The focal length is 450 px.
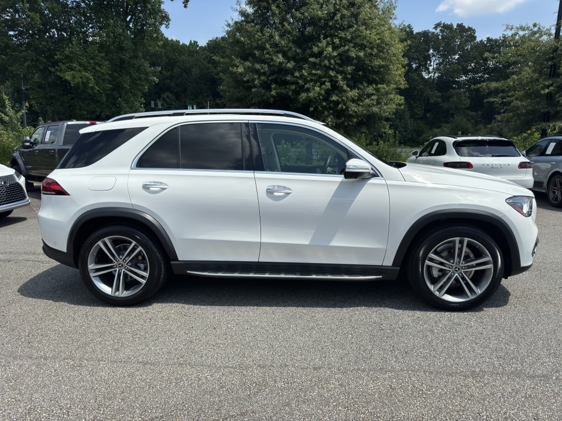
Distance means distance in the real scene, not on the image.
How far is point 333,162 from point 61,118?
2772cm

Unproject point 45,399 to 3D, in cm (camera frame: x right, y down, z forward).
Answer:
(-147, 118, 282)

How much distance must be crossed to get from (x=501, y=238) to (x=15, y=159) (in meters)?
13.7

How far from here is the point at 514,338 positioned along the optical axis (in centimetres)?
364

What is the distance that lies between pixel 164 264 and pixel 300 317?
54.4 inches

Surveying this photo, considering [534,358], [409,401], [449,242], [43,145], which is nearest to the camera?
[409,401]

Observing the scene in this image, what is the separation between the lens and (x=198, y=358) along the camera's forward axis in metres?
3.33

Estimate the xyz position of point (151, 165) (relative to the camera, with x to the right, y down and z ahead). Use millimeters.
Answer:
(-1245, -437, 4344)

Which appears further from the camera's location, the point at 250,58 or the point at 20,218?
the point at 250,58

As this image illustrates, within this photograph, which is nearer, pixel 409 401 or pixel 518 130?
pixel 409 401

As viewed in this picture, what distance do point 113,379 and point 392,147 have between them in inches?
571

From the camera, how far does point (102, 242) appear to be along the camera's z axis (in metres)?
4.29

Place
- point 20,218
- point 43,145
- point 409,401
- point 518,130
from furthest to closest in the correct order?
point 518,130 → point 43,145 → point 20,218 → point 409,401

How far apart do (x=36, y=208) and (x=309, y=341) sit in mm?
9350

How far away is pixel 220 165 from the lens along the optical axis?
4293 mm

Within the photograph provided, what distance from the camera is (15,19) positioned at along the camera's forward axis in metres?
21.8

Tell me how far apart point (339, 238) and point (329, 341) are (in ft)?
3.18

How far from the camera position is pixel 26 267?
566cm

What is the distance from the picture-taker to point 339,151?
4.29m

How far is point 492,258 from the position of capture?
13.4ft

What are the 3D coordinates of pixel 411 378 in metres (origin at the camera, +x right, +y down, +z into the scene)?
(0.88, 1.14, 3.06)

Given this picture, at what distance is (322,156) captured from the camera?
14.4 ft

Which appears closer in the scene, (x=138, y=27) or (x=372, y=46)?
(x=372, y=46)
